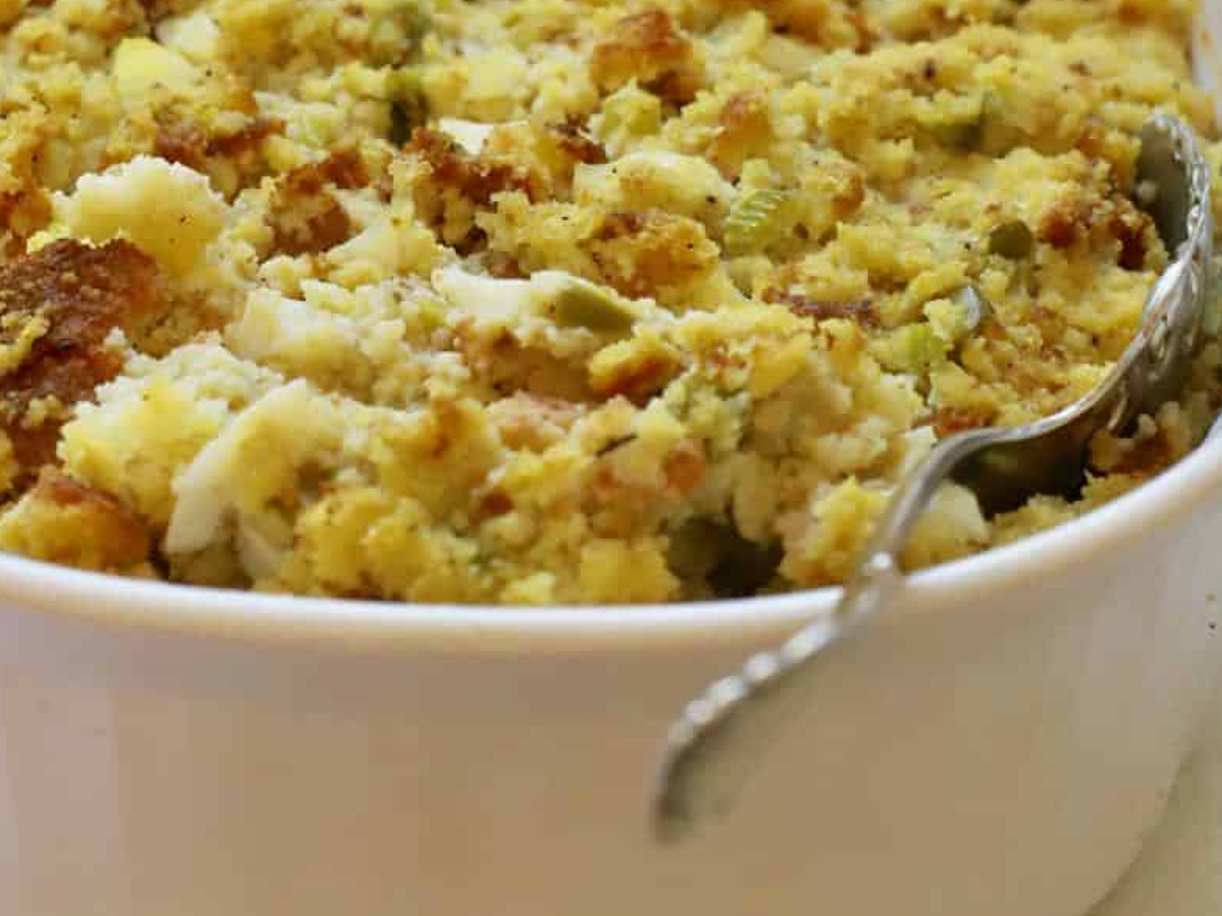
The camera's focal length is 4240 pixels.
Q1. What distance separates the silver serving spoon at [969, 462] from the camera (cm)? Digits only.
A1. 56.2

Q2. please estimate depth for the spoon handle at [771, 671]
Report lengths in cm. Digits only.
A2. 49.9

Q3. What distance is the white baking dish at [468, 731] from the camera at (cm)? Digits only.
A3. 52.1

